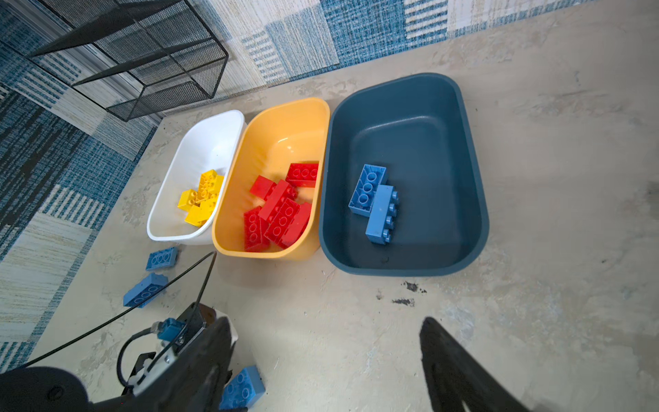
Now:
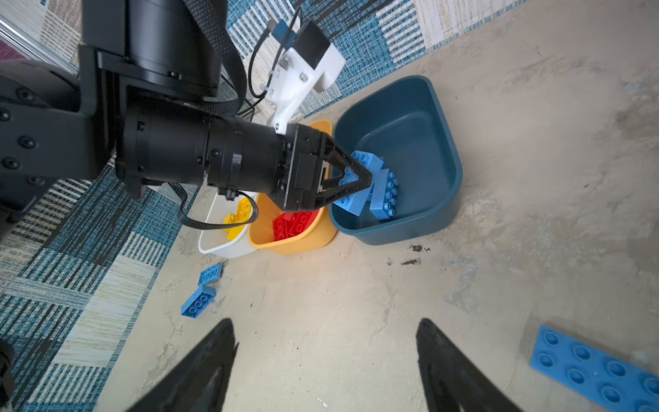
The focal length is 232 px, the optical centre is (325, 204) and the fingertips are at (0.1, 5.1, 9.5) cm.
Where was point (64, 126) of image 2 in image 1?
out of view
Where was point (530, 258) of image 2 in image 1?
[533, 330]
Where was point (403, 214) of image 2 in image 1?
[401, 244]
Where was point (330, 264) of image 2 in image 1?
[310, 280]
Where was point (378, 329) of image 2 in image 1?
[359, 371]
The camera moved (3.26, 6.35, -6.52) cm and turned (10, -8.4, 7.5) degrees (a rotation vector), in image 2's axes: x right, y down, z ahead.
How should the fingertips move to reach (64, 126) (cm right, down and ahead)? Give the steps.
Match in image 1: out of view, so can't triangulate
Estimated depth ≈ 12.3 cm
Right of the camera ≈ -13.9 cm
Down from the camera ≈ -3.9 cm
Offset = (right, down, depth) − fingertips = (-13.9, -3.9, 12.3) − (0.1, 5.1, 9.5) = (-14.0, -9.0, 2.8) cm
Is that point where the fingertips would close? no
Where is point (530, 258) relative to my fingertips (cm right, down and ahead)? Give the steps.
Match in image 1: (533, 330)
Lens distortion: small
Corrected for the turn = (533, 330) rotated by (-10, 8.4, -7.5) degrees = (662, 378)
Disparity in x = 662 − 530 = 132 px
Pixels from centre = 662 − 325 = 337 px
Depth = (focal length × move right − pixels from centre × move ahead) / disparity = (232 × 3.26 − 337 × (-6.52)) / 132 = (756.32 − (-2197.24)) / 132 = 2953.56 / 132 = 22.4 cm
Right of the camera ≈ 19.9 cm
Down from the camera ≈ 4.9 cm
Offset = (right, down, depth) − fingertips = (19.9, 4.9, 22.4) − (0.1, 5.1, 9.5) = (19.8, -0.2, 12.9) cm
Is that point where the fingertips would close? no
